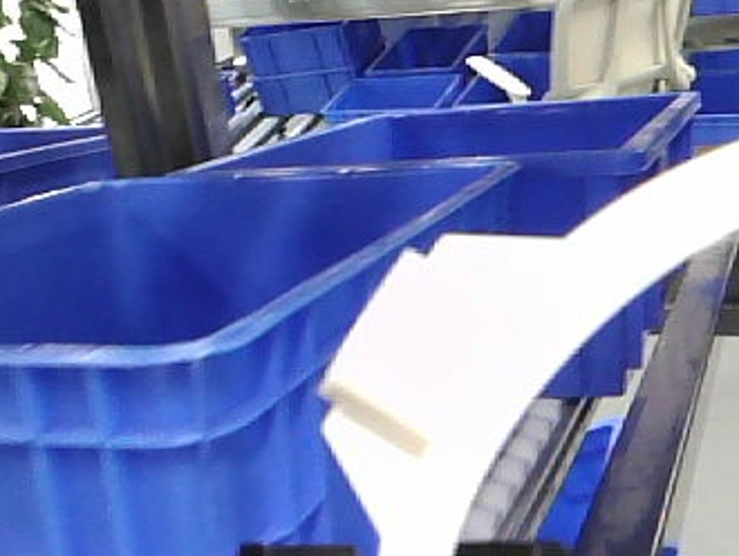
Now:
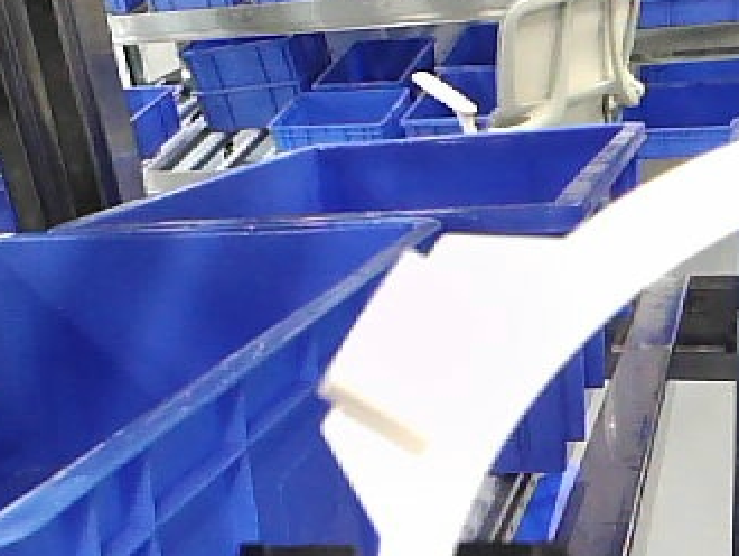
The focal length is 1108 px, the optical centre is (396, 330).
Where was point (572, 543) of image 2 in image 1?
[632, 452]
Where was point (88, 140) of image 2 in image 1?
[185, 104]
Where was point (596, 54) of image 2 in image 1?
[649, 39]
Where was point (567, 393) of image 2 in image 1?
[626, 330]
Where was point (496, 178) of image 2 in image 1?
[557, 145]
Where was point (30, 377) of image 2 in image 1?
[143, 309]
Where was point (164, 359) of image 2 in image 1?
[265, 292]
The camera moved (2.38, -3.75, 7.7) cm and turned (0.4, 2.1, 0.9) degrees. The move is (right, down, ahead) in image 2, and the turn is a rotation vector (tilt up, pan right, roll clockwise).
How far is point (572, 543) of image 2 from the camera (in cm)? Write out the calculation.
In image 1: (632, 452)
Lens distortion: small
Without the rotation = (632, 452) rotated by (-0.4, -2.1, -0.9) degrees = (592, 456)
Parallax in y = 456 − 543 = -87 px
Pixels from centre = 456 − 330 = 126 px
Depth = (focal length × move down − pixels from centre × move ahead) / parallax = (1108 × (-3.75) − 126 × 7.7) / (-87) = (-4155 − 970.2) / (-87) = -5125.2 / (-87) = 58.9 cm
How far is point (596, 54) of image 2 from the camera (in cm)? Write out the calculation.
In image 1: (649, 39)
Lens distortion: small
Without the rotation = (649, 39) rotated by (-0.4, -2.1, -0.9) degrees = (602, 46)
Parallax in y = 46 − 54 = -8 px, too small to triangulate
Depth ≈ 231.0 cm
